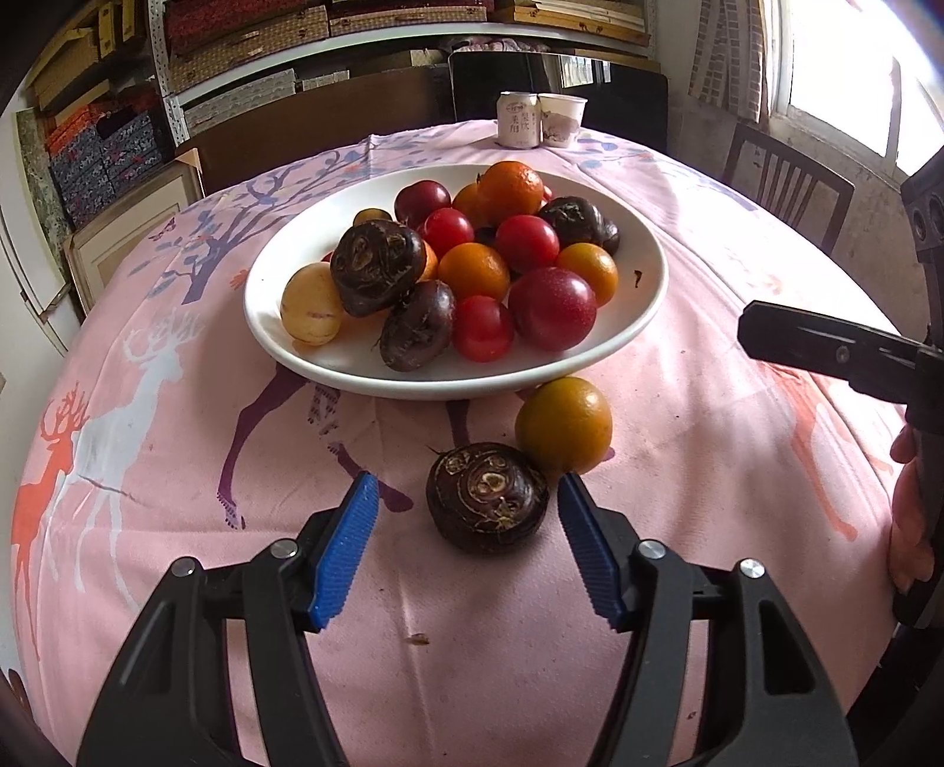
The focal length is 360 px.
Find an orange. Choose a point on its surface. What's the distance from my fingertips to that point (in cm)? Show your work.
Where the fingertips would meet: pixel (466, 483), depth ~ 13.1 cm
Orange: pixel (564, 425), depth ~ 11.8 cm
Forward = object depth - fingertip depth = 11.8 - 13.1 = -1.3 cm
Right of the fingertips ~ 3.3 cm
Down from the fingertips ~ -2.2 cm
Straight-line distance = sqrt(forward**2 + right**2 + down**2) = sqrt((-1.3)**2 + 3.3**2 + (-2.2)**2) = 4.2 cm
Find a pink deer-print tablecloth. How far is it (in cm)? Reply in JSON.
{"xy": [177, 413], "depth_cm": 16.7}
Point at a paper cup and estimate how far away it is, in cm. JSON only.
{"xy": [561, 118], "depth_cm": 41.4}
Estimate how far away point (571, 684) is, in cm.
8.4
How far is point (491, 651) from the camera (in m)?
0.10
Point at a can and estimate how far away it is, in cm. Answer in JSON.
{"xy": [520, 121], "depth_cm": 41.7}
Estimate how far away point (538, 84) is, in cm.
185.0
